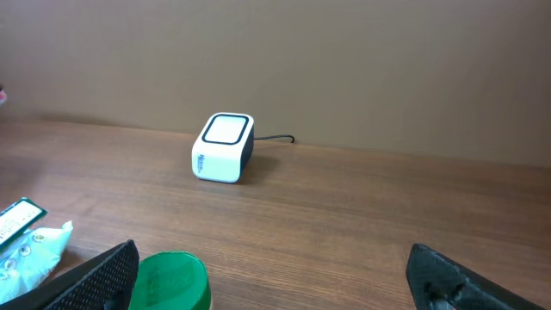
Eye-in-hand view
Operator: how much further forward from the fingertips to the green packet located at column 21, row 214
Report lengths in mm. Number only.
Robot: 177
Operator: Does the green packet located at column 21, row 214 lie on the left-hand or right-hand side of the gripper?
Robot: left
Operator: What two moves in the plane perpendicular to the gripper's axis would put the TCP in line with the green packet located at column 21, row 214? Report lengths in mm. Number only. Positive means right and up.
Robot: (-279, -117)
